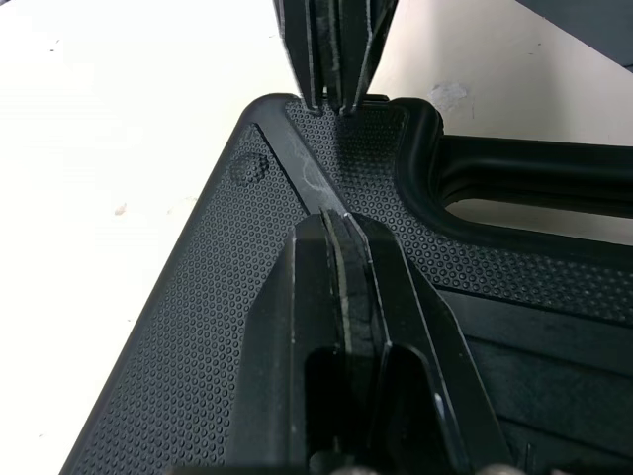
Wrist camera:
the spot at 467,31 behind the spot at 91,440 (depth): 143 mm.
the spot at 616,137 behind the spot at 367,190 (depth): 61 mm.
the spot at 519,45 behind the spot at 212,228 (depth): 101 mm.
sensor-to-spot at 596,253 distance: 88 mm.
straight-line distance the spot at 467,31 to the spot at 519,45: 35 mm.
Distance (the spot at 596,253, the spot at 367,190): 58 mm.
the spot at 212,228–the spot at 91,440 distance: 65 mm.
